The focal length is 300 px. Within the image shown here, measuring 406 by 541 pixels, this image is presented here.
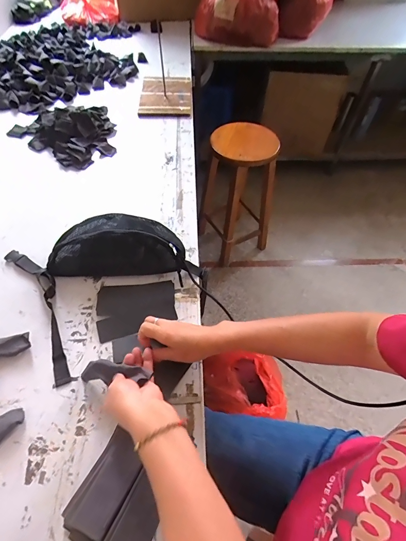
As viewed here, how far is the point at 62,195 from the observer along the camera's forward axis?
2.576 feet

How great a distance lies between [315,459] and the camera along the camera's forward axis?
489mm

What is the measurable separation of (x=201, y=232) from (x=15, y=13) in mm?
1396

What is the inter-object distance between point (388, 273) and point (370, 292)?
20.1 centimetres

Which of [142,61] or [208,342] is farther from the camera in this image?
[142,61]

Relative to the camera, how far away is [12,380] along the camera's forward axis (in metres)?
0.511

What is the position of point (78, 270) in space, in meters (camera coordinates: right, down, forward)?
(-0.265, 0.001, 0.636)

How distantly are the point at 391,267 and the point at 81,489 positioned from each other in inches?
69.32

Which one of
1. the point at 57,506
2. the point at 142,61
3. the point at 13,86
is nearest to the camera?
the point at 57,506

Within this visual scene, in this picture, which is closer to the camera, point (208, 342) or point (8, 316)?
point (208, 342)

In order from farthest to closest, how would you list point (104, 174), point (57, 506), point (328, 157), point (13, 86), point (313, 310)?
1. point (328, 157)
2. point (313, 310)
3. point (13, 86)
4. point (104, 174)
5. point (57, 506)

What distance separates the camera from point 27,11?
4.812 ft

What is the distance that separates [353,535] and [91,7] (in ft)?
6.704

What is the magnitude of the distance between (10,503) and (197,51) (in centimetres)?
180.5

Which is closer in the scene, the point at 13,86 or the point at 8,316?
the point at 8,316

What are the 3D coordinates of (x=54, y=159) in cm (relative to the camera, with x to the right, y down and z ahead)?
(-42.0, -31.5, 85.1)

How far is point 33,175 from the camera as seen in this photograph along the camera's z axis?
0.808 m

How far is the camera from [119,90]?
1.123 m

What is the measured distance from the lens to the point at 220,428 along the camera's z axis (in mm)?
538

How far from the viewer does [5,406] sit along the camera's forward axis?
486mm

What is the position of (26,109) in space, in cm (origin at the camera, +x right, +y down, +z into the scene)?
(-59.6, -54.4, 101.3)

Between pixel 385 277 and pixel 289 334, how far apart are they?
4.786 ft

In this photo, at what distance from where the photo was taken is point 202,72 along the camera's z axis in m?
1.614
